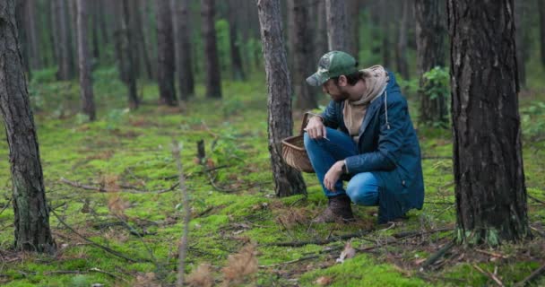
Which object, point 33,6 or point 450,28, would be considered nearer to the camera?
point 450,28

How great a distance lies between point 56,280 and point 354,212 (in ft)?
8.58

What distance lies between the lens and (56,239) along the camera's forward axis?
16.9 ft

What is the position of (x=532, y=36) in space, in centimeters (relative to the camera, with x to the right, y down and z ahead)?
(1502, -620, 3544)

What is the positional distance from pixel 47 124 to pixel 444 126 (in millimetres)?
9298

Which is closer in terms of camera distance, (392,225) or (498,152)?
(498,152)

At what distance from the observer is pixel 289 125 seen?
19.3 ft

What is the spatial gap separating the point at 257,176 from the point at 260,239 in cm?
276

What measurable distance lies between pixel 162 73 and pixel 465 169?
1592 cm

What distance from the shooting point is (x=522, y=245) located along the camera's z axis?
3721 millimetres

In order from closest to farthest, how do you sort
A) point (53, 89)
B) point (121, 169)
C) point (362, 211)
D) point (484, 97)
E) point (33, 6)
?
point (484, 97)
point (362, 211)
point (121, 169)
point (53, 89)
point (33, 6)

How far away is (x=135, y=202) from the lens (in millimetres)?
7066

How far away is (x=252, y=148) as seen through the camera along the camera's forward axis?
10344 mm

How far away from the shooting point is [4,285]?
4.20 m

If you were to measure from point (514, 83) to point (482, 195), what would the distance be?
0.70 meters

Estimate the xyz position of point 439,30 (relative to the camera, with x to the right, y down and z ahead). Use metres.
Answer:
(2.65, -1.78, 9.71)

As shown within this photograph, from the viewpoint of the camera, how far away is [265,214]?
19.1 feet

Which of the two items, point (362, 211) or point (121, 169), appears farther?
point (121, 169)

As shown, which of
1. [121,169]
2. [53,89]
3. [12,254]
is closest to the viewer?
[12,254]

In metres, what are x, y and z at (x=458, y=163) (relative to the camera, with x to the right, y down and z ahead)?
(1.16, 0.13, 3.82)

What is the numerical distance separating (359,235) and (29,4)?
86.7 feet

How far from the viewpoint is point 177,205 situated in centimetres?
659

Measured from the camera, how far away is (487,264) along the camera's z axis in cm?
365
